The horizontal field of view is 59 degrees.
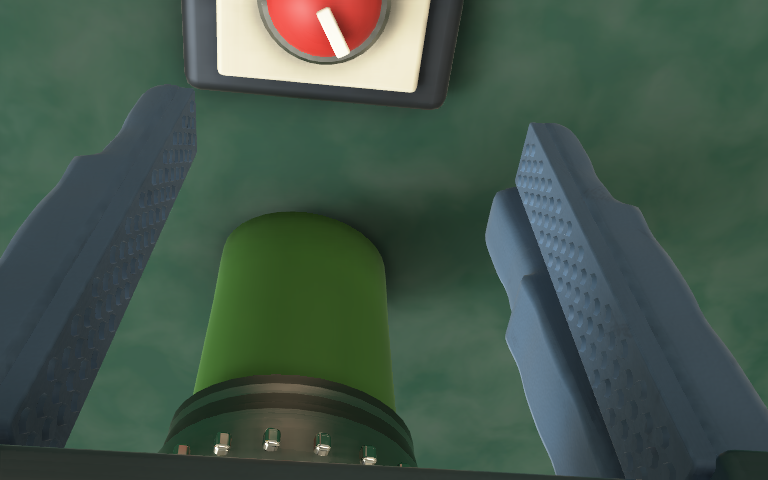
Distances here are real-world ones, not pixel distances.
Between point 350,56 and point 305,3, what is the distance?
3.6cm

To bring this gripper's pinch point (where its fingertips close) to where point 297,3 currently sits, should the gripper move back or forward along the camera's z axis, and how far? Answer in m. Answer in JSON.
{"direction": "forward", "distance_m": 0.114}

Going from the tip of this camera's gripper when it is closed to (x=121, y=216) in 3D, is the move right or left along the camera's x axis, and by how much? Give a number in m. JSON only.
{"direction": "left", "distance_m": 0.038}

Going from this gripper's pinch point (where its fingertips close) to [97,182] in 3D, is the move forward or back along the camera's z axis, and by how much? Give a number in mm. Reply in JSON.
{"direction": "back", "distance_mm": 49}

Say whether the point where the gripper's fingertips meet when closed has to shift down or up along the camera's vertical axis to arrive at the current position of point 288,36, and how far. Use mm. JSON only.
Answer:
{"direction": "up", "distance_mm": 63}

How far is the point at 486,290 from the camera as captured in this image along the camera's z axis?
0.44 m

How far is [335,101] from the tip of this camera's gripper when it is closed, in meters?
0.18

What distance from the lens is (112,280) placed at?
106 millimetres

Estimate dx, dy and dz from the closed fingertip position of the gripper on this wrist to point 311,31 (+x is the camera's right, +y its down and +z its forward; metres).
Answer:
(-0.025, -0.063, 0.121)

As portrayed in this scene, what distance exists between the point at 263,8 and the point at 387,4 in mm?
53

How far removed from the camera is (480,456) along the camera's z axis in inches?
20.99

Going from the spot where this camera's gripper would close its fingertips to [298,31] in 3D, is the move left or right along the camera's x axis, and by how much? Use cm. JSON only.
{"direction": "left", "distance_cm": 3.1}

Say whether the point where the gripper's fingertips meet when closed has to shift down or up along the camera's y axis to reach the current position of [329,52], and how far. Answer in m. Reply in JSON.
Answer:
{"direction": "up", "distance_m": 0.057}

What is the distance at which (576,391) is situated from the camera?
0.12 metres

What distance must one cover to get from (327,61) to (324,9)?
0.111 ft

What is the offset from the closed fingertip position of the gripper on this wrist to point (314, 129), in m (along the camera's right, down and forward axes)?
(-0.032, -0.034, 0.201)

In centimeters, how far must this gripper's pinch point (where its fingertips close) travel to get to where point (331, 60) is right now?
15.3

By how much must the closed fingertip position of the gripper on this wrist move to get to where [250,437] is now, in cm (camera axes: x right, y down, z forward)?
(-4.4, 9.8, 8.6)

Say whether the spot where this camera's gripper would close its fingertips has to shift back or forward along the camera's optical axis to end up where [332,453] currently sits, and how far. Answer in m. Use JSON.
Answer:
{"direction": "forward", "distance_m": 0.087}

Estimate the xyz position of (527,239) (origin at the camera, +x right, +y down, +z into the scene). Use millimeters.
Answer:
(33, 0, 155)
